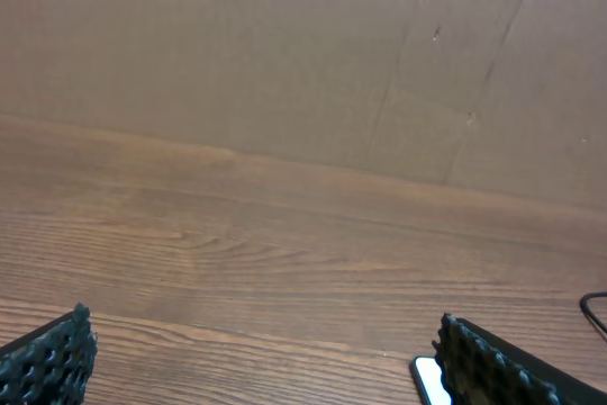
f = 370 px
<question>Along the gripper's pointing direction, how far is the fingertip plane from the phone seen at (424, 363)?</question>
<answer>around 13.3 centimetres</answer>
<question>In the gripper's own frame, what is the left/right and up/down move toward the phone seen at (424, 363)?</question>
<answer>right 12.4 centimetres, down 17.0 centimetres</answer>
